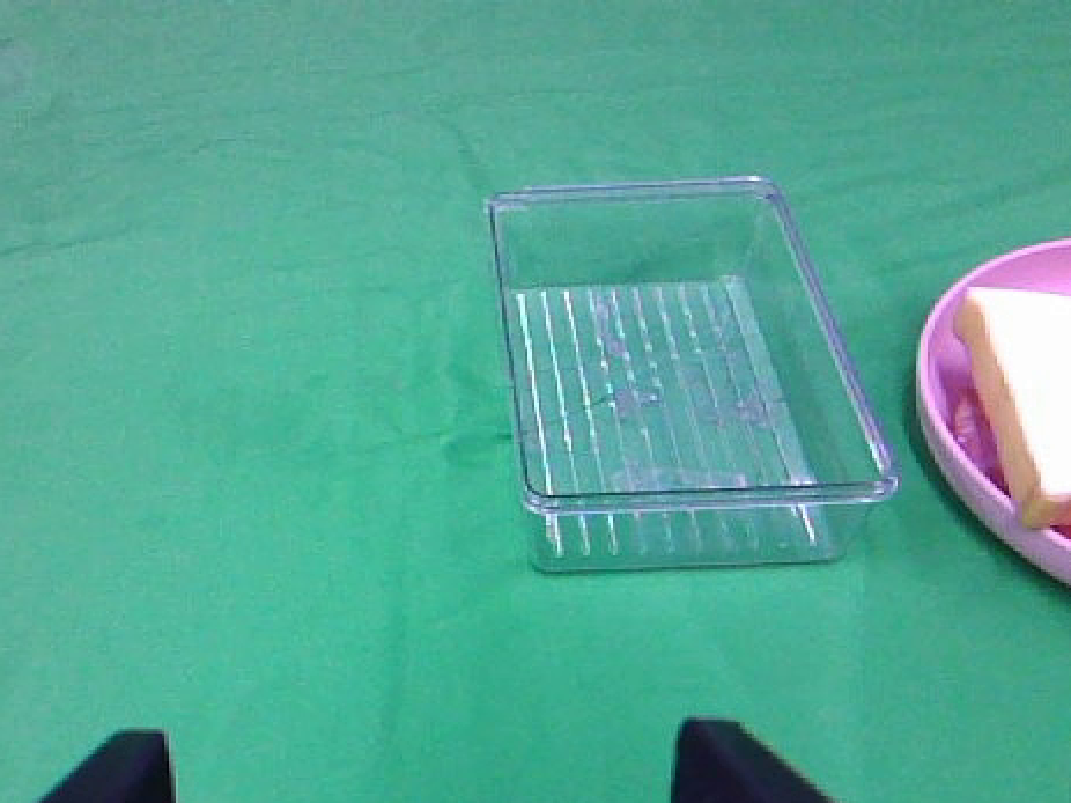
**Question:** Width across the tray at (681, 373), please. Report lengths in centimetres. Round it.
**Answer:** It's about 14 cm across.

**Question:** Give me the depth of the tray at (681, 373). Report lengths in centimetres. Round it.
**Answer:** 51 cm.

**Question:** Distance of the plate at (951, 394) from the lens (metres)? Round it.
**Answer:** The depth is 0.48 m.

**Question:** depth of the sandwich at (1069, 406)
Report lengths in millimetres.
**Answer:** 430 mm, roughly.

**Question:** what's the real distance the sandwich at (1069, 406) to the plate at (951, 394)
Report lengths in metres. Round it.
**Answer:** Estimated: 0.06 m.

